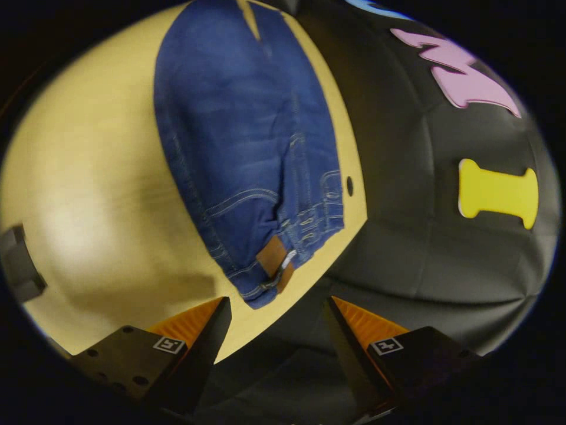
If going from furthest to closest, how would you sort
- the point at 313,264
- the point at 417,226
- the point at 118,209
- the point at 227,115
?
1. the point at 417,226
2. the point at 313,264
3. the point at 227,115
4. the point at 118,209

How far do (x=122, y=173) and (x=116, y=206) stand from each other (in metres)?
0.027

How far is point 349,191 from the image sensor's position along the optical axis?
42.7 cm

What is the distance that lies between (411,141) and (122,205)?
550mm

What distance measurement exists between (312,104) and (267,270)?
1.071 feet

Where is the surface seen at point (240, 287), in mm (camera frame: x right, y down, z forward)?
(-40, 81, 165)

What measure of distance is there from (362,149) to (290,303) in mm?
494

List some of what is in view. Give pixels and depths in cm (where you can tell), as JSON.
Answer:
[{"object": "wooden table", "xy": [89, 177]}, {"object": "jeans", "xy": [243, 130], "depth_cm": 16.9}]

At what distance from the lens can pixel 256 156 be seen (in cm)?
18.3

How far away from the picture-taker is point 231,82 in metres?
0.150

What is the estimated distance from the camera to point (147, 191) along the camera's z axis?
0.361 feet

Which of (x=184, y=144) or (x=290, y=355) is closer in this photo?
(x=184, y=144)

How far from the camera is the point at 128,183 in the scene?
0.098 metres

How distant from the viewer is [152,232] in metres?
0.112

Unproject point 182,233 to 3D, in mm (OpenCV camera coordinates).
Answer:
(-78, 18, 132)

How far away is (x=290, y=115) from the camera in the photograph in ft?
0.777

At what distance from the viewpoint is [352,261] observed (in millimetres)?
603

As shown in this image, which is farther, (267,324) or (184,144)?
(267,324)
